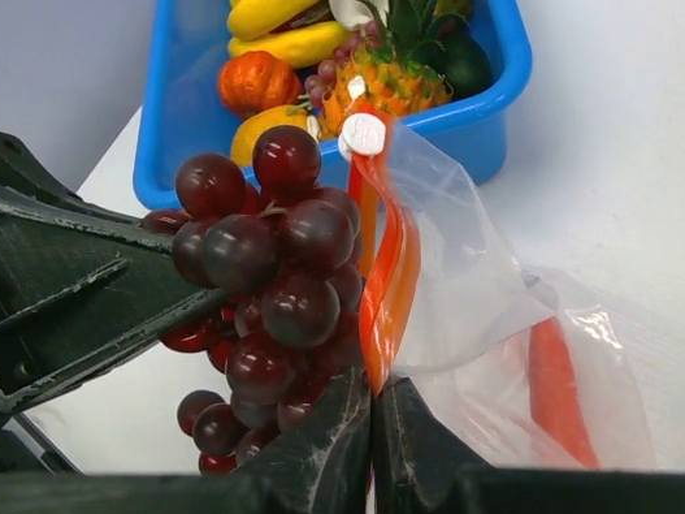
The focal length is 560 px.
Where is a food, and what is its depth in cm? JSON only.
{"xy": [258, 81], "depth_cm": 51.4}
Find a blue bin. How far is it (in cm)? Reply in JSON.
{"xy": [189, 126], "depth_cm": 49.6}
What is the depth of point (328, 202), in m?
0.16
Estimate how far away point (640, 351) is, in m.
0.39
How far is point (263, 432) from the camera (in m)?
0.19
